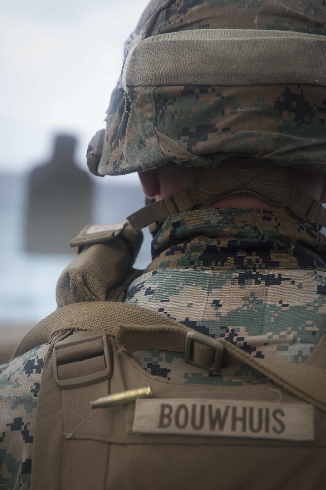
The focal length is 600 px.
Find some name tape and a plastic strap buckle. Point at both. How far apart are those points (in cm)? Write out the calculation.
Name tape: at (223, 419), depth ≈ 43.4 cm
Plastic strap buckle: at (82, 356), depth ≈ 47.9 cm
Difference in the image plane ≈ 11.4 cm
Depth difference = 47.9 − 43.4 = 4.5 cm
Distance = √(difference in the image plane² + depth difference²) = √(11.4² + 4.5²) = 12.3 cm
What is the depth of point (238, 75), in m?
0.513
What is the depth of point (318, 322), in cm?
48.0
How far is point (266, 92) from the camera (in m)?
0.517
